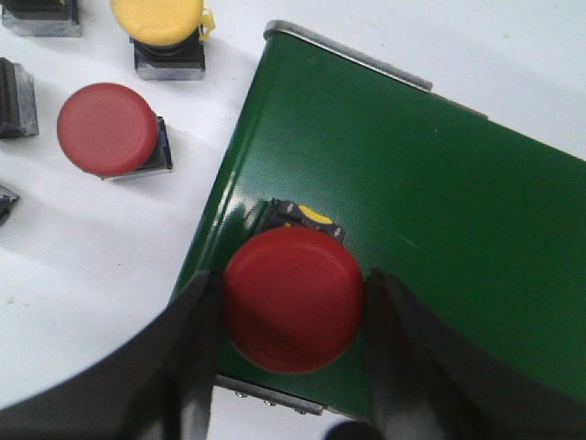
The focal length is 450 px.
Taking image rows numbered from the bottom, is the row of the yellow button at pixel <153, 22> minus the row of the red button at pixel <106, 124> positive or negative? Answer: Positive.
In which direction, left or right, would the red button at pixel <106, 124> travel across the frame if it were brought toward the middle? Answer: Right.
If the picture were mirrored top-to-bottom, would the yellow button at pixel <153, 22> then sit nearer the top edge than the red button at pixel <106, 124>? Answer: No.
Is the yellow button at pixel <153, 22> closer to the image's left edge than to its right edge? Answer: Yes.
